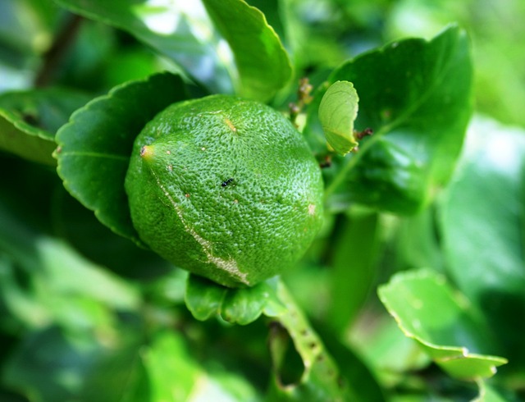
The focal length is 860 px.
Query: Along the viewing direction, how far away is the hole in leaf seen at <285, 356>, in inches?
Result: Maybe 11.2 in.
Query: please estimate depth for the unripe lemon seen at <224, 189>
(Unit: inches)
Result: Close to 8.8 in.
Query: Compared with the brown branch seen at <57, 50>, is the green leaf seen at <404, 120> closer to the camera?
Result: Yes
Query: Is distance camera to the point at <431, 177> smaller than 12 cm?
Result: No
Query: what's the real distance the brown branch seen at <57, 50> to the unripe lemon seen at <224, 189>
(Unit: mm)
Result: They're about 168 mm apart.
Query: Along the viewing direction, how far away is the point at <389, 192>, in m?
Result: The point at <389, 192> sits about 0.279 m away.
